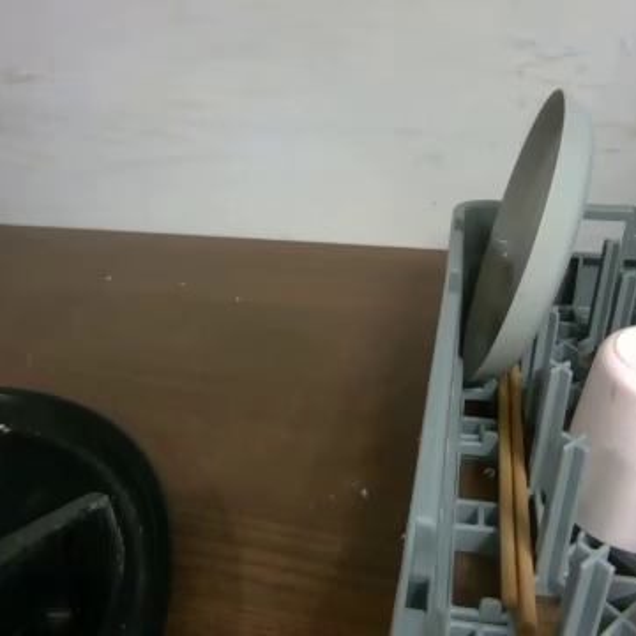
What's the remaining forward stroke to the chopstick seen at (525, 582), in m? About 0.104 m, forward only.
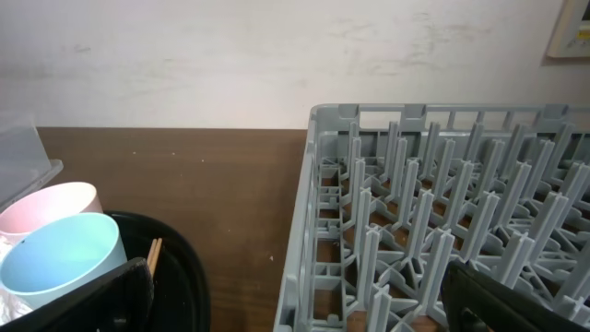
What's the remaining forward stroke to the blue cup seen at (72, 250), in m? About 0.128 m, forward only.
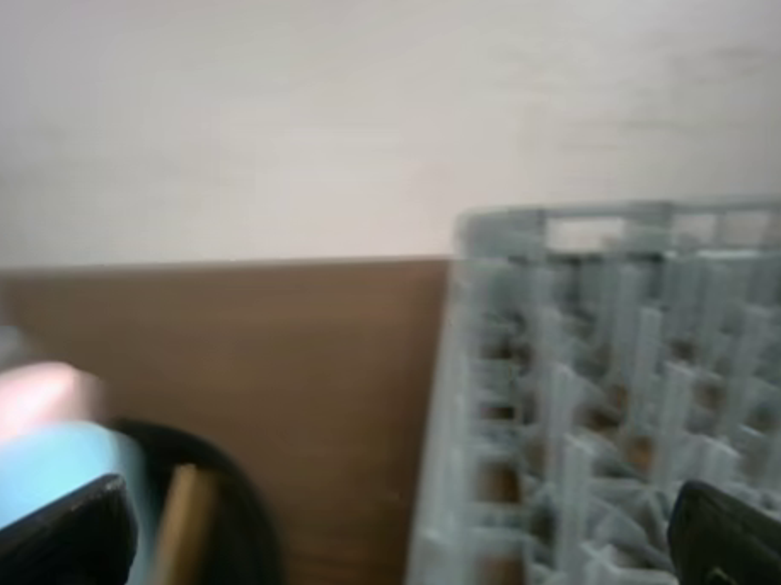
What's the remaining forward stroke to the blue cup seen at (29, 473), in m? About 0.132 m, forward only.
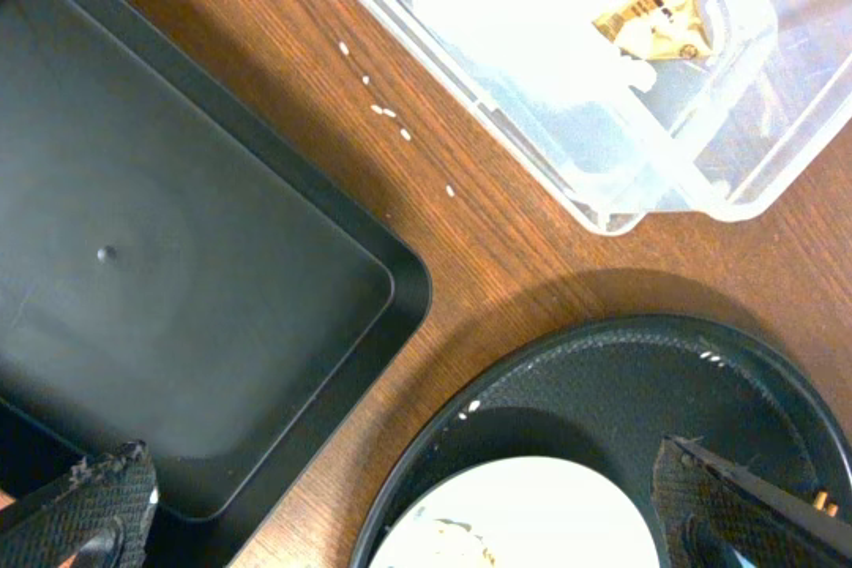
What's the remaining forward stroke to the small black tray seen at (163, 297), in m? About 0.153 m, forward only.
